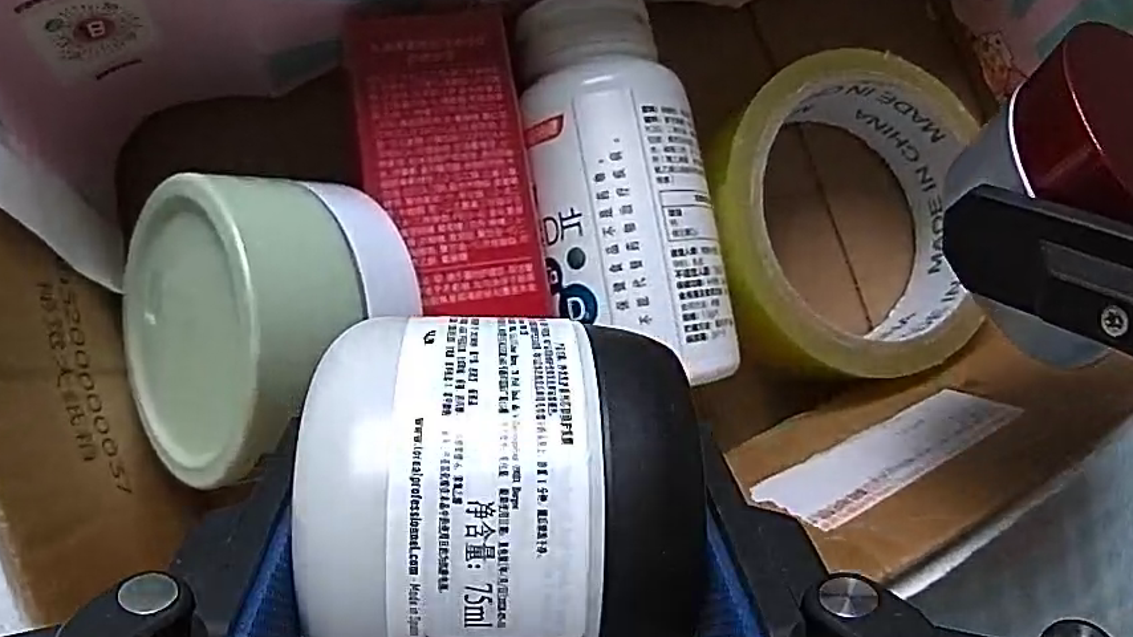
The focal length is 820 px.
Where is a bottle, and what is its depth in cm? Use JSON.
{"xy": [606, 120], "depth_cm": 19.9}
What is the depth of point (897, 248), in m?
0.253
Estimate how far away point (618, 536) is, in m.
0.085
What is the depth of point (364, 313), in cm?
16.6
